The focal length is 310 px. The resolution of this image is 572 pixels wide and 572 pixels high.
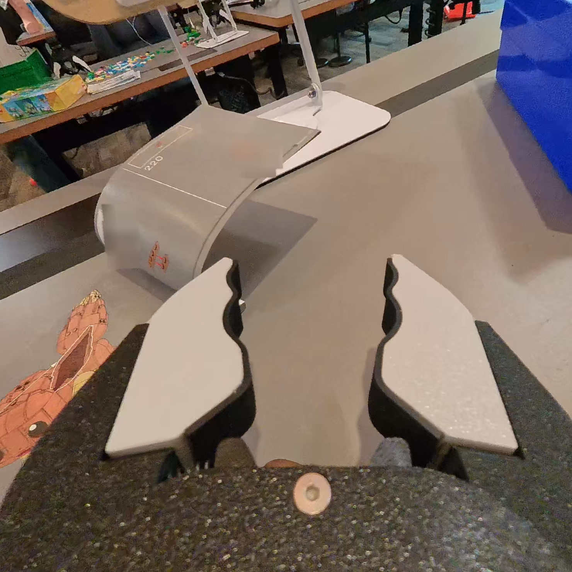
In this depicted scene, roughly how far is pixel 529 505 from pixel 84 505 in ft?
0.242

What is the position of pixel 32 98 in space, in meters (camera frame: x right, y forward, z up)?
(-0.911, 1.216, 0.686)

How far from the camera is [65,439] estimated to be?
6.6cm

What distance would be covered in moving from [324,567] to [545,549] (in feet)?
0.103

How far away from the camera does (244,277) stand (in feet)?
0.817

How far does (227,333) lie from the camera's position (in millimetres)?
89

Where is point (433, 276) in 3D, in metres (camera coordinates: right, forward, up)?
(0.102, 0.204, 0.007)

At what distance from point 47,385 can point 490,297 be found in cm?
29.2

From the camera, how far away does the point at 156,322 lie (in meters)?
0.095

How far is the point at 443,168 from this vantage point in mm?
276

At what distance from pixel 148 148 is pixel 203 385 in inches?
9.34

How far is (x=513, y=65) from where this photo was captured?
303 mm

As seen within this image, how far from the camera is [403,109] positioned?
0.370 m

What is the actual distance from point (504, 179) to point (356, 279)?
16.3 cm

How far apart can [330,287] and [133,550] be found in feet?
0.609

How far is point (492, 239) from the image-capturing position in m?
0.211

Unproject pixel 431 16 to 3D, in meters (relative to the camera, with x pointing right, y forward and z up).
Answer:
(0.906, 1.820, 1.673)

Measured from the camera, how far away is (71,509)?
0.056m
